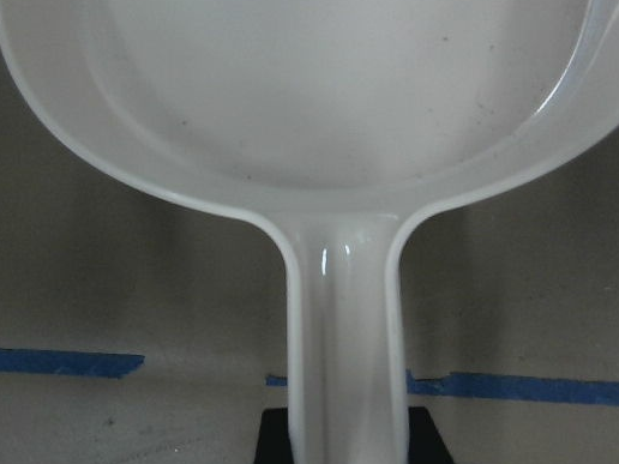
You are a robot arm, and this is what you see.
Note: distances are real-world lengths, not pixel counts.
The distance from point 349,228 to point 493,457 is 13.4 cm.
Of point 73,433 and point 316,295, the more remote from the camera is point 73,433.
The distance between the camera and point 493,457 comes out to 22.9 cm.
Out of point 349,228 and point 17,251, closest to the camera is point 349,228.
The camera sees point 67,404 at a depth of 23.1 cm.
